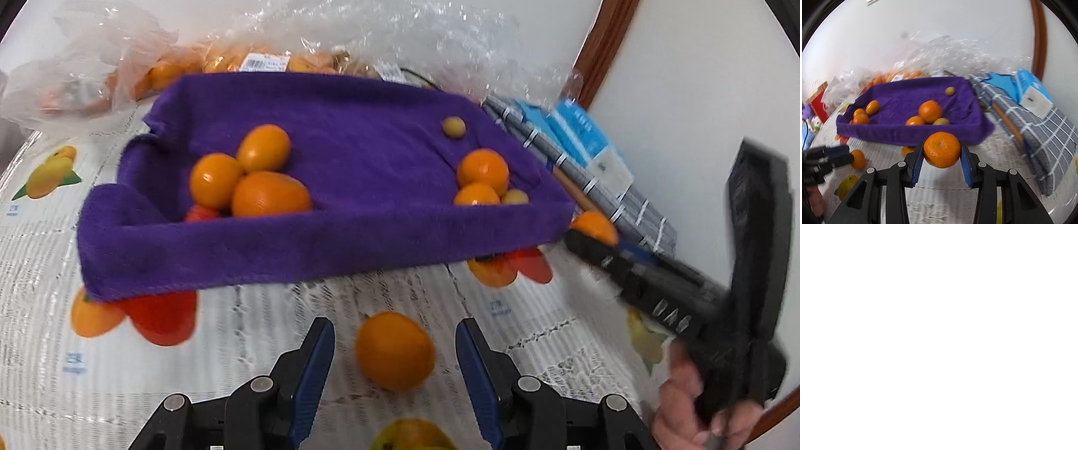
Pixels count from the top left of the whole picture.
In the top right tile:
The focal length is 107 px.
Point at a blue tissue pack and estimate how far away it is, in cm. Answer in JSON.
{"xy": [1031, 92], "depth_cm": 16.2}
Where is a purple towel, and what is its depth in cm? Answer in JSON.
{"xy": [899, 132], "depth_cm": 15.7}
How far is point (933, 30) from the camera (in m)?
0.333
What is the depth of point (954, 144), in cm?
10.3
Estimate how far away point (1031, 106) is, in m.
0.177
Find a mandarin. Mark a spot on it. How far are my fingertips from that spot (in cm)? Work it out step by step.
Where the fingertips would meet: at (942, 146), depth ≈ 12.9 cm
Mandarin: at (942, 151), depth ≈ 9.7 cm
Forward = object depth - fingertip depth = 9.7 - 12.9 = -3.2 cm
Right of the fingertips ≈ -0.1 cm
Down from the fingertips ≈ -0.4 cm
Distance = sqrt(forward^2 + right^2 + down^2) = sqrt((-3.2)^2 + (-0.1)^2 + (-0.4)^2) = 3.2 cm
